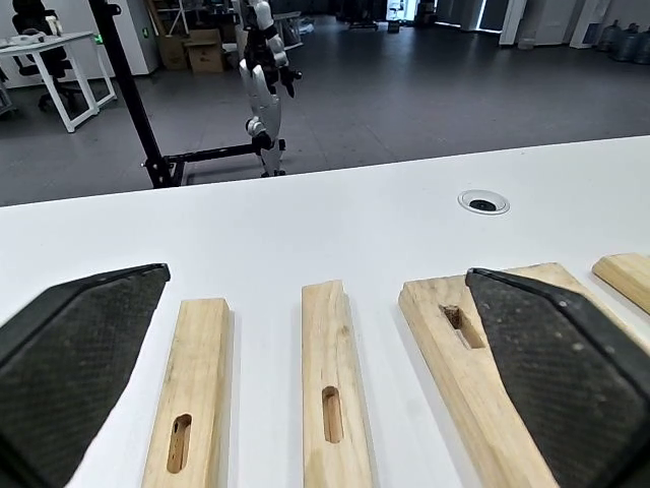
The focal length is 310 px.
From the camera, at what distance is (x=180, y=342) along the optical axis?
0.220 meters

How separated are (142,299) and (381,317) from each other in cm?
20.5

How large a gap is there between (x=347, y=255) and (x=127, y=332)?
0.259 metres

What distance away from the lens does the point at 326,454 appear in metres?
0.164

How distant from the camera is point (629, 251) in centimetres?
31.7

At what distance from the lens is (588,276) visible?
0.291 meters

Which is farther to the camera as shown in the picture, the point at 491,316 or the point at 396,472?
the point at 396,472

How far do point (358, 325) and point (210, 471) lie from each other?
5.48 inches

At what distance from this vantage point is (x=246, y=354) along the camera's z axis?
237 millimetres

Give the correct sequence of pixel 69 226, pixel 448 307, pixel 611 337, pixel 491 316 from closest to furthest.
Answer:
pixel 611 337 < pixel 491 316 < pixel 448 307 < pixel 69 226

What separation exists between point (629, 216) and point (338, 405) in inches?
16.56

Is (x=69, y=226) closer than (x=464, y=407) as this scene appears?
No

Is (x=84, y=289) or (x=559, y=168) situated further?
(x=559, y=168)

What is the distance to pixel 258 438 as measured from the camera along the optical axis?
0.192 m

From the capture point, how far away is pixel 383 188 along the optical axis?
42.6 centimetres

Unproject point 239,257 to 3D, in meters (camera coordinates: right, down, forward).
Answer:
(-0.091, -0.003, 0.324)

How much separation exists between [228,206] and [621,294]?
1.377 ft

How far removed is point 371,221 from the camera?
14.56 inches

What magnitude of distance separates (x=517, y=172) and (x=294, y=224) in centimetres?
34.0

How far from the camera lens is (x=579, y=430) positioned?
0.169 ft

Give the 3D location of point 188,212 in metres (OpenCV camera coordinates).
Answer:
(-0.173, -0.060, 0.388)

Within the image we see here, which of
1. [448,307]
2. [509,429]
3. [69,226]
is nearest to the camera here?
[509,429]

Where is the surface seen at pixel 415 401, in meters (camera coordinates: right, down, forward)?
(0.061, 0.095, 0.207)
